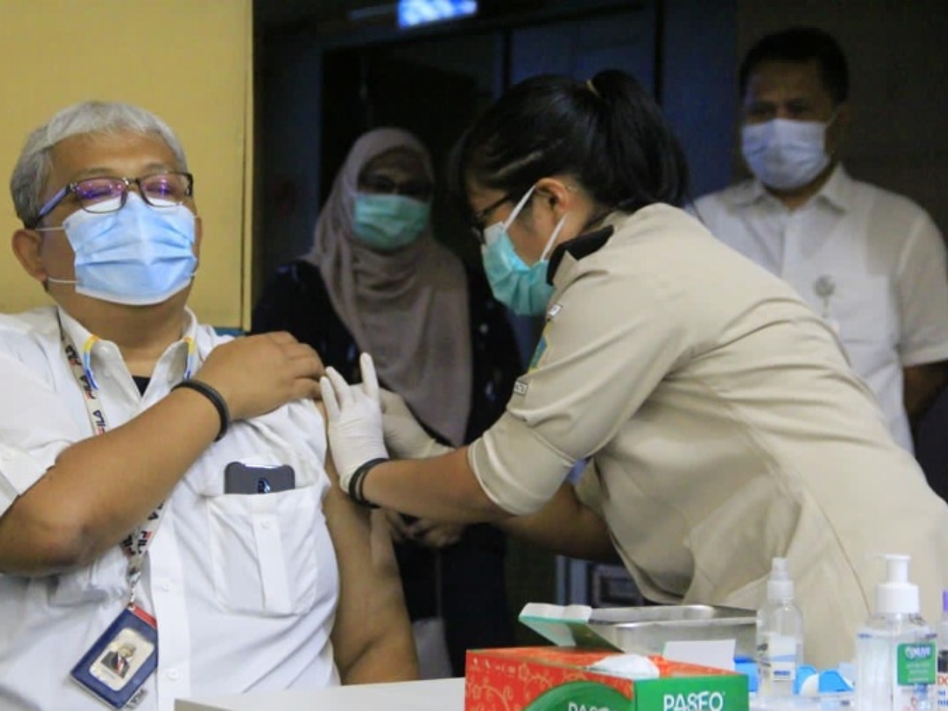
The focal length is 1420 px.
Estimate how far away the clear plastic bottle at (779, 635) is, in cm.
144.5
